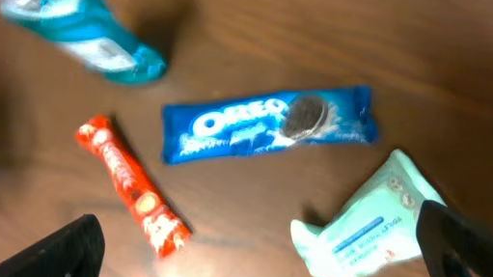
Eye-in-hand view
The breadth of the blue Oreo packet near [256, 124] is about 5.4 centimeters.
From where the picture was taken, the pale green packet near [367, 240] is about 25.5 centimeters away.
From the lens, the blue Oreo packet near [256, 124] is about 29.0 centimeters away.
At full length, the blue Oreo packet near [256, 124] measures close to 19.2 centimeters.
